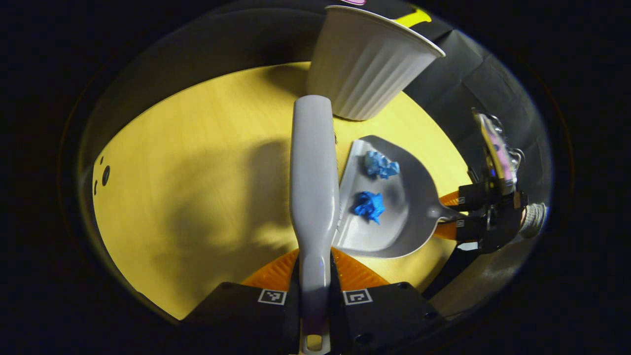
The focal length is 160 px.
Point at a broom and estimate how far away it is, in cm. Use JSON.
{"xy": [311, 182], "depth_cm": 11.3}
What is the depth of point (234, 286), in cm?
6.4
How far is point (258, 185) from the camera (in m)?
0.215
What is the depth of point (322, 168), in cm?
11.6
